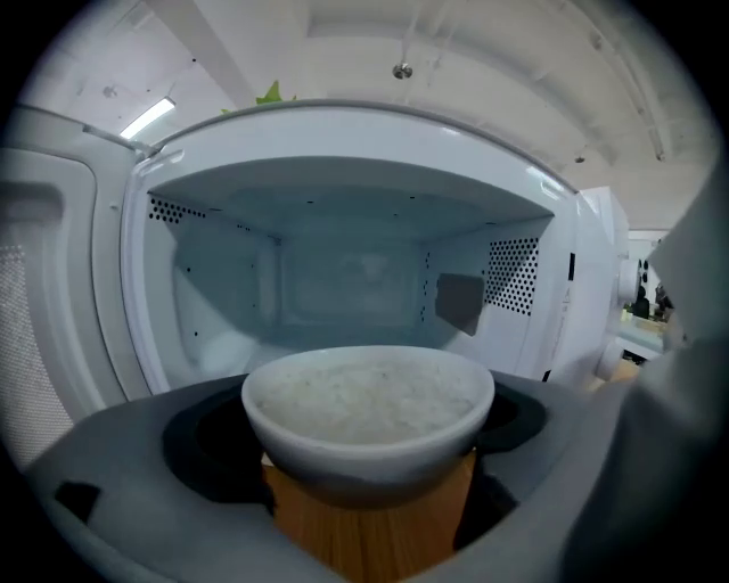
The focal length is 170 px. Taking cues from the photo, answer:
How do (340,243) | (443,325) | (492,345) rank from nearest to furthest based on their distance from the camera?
(492,345), (443,325), (340,243)

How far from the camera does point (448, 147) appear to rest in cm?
6.2

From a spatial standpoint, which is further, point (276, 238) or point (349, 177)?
point (276, 238)

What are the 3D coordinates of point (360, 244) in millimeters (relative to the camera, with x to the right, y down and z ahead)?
(-8, -90, 317)

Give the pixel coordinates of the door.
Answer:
[46, 296]

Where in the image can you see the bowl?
(367,438)

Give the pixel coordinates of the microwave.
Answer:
(342,205)

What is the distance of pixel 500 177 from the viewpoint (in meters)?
0.066

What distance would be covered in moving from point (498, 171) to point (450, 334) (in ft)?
0.730

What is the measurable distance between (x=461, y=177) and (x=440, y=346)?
10.17 inches

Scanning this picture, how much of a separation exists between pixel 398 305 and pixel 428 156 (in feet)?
1.014

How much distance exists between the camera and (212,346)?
14.2 cm

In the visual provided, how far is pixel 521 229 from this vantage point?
11.7 centimetres

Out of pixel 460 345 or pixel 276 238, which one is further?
pixel 276 238

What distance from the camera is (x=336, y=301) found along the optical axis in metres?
0.339

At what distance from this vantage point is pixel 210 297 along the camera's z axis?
0.475 ft

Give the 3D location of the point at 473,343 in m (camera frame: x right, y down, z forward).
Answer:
(0.133, 0.064, 0.186)

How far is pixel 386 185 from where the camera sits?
0.086m

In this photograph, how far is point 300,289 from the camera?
32.3 centimetres

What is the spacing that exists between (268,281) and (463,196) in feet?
0.985
